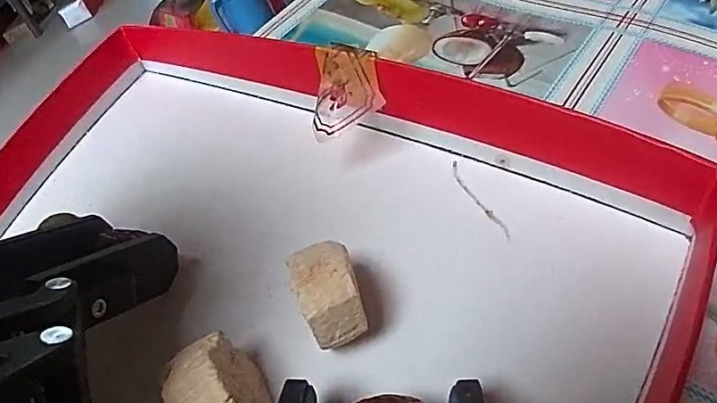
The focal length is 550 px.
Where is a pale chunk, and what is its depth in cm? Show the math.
Pixel: (321, 272)
Opposite edges: (312, 245), (342, 344)
Size in pixels = sqrt((342 - 312)**2 + (344 - 245)**2) = 103 px
Real size ~ 2.6 cm
Depth = focal length * real size / size in pixels = 550 * 2.6 / 103 = 13.9 cm
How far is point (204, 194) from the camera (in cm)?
18.9
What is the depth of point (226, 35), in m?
0.20
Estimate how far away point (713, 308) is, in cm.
12.8
